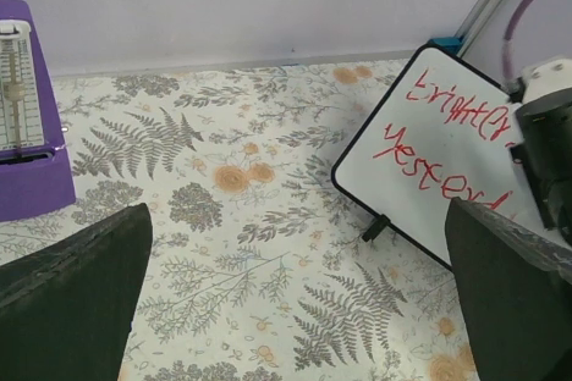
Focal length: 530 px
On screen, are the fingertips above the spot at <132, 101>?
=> No.
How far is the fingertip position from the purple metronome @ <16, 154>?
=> Distance is 39 cm.
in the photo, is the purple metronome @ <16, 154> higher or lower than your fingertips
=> The purple metronome @ <16, 154> is higher in the photo.
